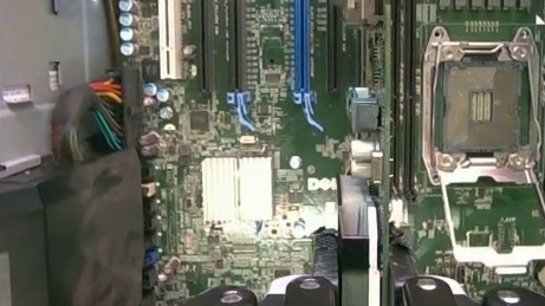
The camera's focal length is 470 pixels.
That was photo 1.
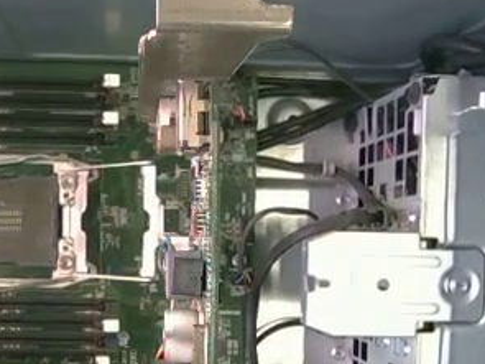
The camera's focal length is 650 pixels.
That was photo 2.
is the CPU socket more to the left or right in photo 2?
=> left
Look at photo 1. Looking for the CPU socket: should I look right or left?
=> right
